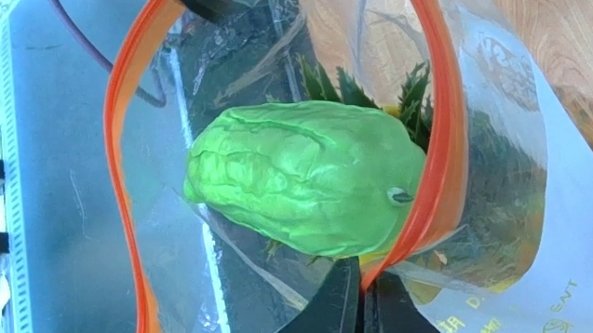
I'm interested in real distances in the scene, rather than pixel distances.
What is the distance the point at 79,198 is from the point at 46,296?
13.0 cm

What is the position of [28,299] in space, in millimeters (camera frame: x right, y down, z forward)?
(-331, 168, 774)

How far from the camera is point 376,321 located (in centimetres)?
10.2

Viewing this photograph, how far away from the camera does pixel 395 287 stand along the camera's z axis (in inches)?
4.75

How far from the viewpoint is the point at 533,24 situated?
0.37m

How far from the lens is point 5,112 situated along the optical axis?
912 mm

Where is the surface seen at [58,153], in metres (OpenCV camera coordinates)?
(-0.291, -0.014, 0.777)

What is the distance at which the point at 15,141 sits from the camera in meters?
0.87

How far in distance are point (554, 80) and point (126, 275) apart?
462 millimetres

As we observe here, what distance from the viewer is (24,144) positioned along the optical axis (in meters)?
0.85

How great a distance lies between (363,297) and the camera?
120mm

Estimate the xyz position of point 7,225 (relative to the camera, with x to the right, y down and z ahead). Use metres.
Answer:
(-0.386, 0.081, 0.848)

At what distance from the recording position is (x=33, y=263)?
2.558ft

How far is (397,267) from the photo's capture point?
13.1 centimetres

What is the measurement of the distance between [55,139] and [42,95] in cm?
8.4
